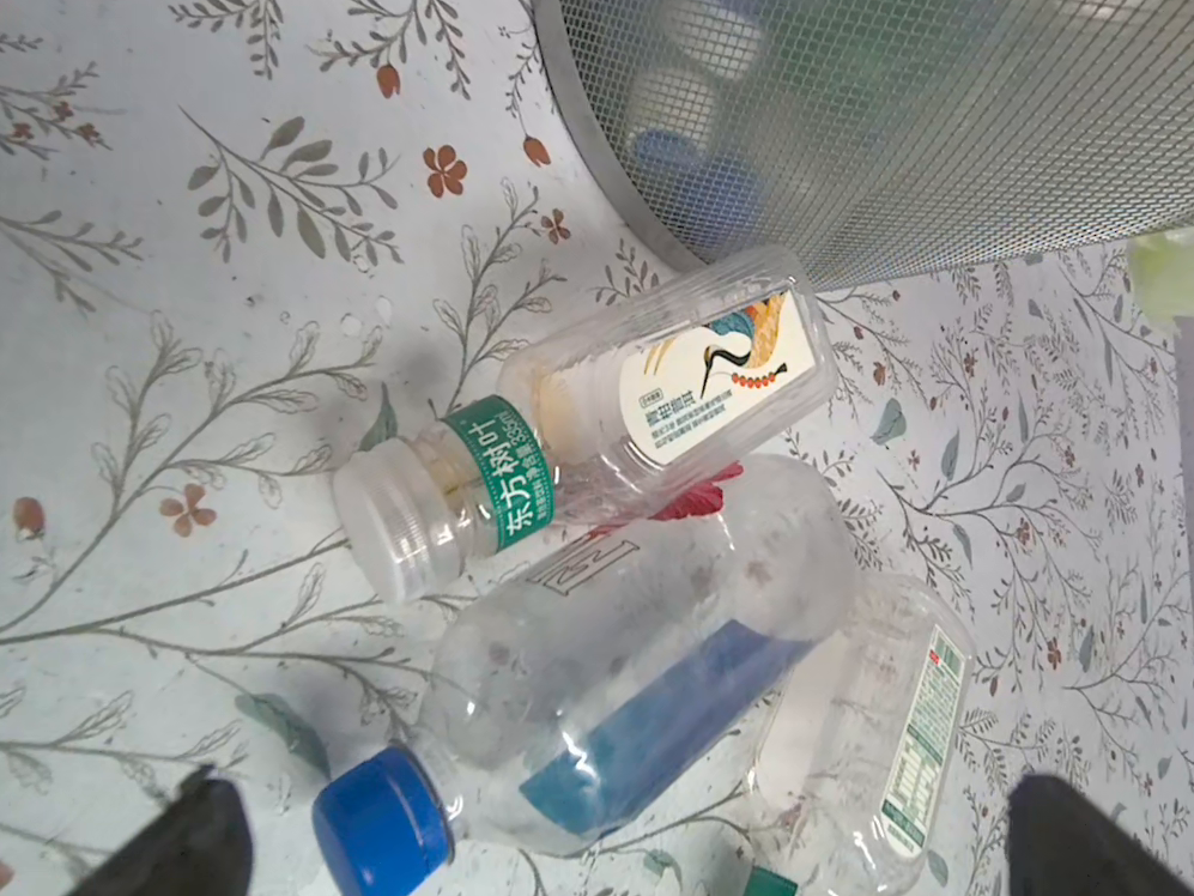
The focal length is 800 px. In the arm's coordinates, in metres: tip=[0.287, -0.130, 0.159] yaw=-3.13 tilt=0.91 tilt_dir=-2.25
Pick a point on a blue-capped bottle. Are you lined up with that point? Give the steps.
Blue-capped bottle: pixel (626, 685)
Going straight down, the gripper lands at: (253, 667)
Gap right in the picture: about 0.073 m
Gap up in the picture: about -0.004 m
Picture right, in the arm's axes = (cos(yaw), sin(yaw)) = (cos(-3.13), sin(-3.13)) = (-1.000, -0.012)
Picture up, in the arm's axes = (-sin(yaw), cos(yaw)) = (0.012, -1.000)
Move = gap right * picture right + gap up * picture up = 0.073 * (-1.000, -0.012) + (-0.004) * (0.012, -1.000) = (-0.073, 0.003) m
Target = tip + move = (0.287, -0.130) + (-0.073, 0.003) = (0.214, -0.127) m
Distance to move = sqrt((-0.073)^2 + 0.003^2) = 0.073 m
Lined up (within 0.02 m)? 0.073 >= 0.02, so no
